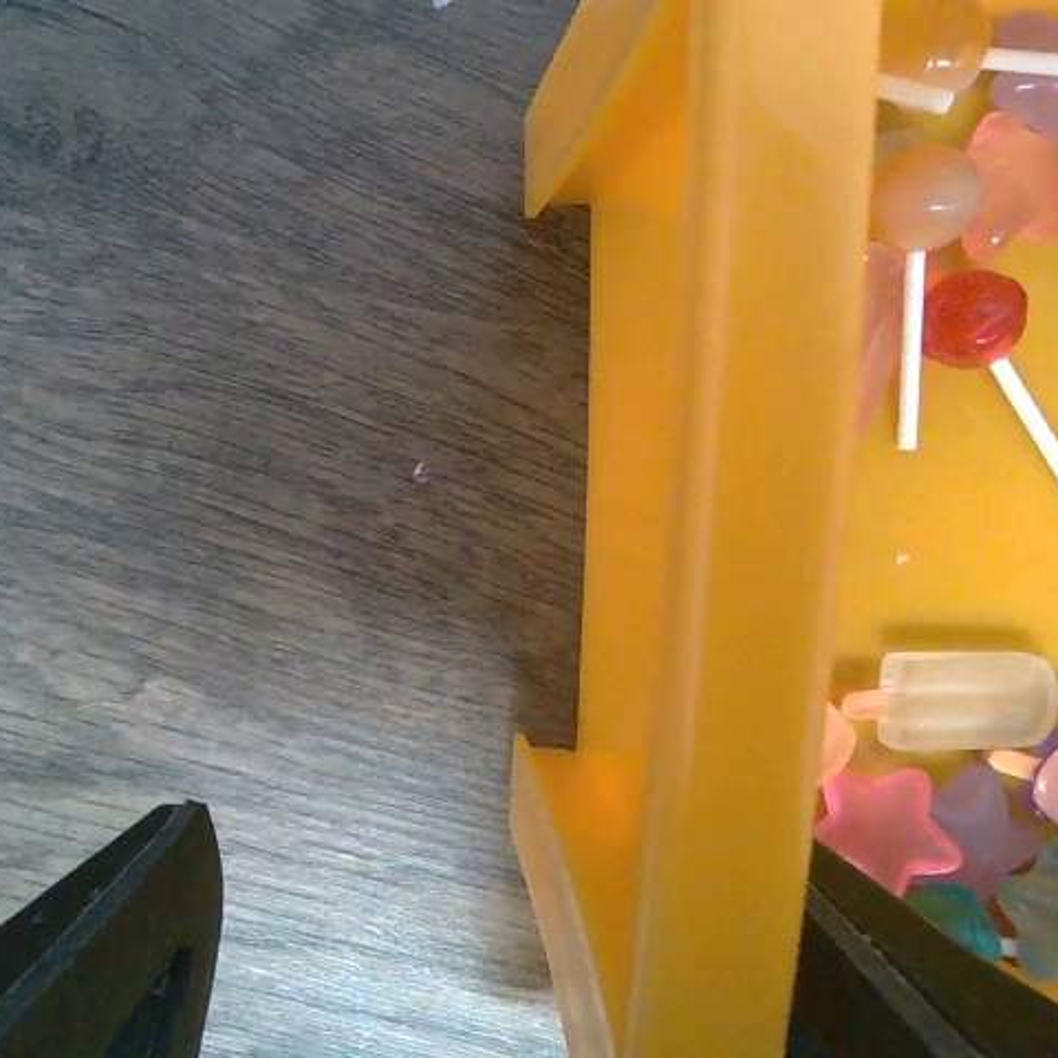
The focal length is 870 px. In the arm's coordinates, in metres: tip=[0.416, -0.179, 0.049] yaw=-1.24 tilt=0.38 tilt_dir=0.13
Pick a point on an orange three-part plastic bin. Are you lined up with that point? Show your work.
Orange three-part plastic bin: at (768, 549)
Where the gripper would land: (441, 745)
Error right in the picture ≈ 0.018 m
Error up in the picture ≈ 0.036 m
Picture right, in the arm's axes = (cos(yaw), sin(yaw)) = (cos(-1.24), sin(-1.24)) = (0.325, -0.946)
Picture up, in the arm's axes = (-sin(yaw), cos(yaw)) = (0.946, 0.325)
Move = error right * picture right + error up * picture up = 0.018 * (0.325, -0.946) + 0.036 * (0.946, 0.325) = (0.040, -0.005) m
Target = tip + move = (0.416, -0.179) + (0.040, -0.005) = (0.456, -0.184) m
Distance to move = sqrt(0.040^2 + (-0.005)^2) = 0.040 m
Lined up (within 0.02 m)? 0.040 >= 0.02, so no
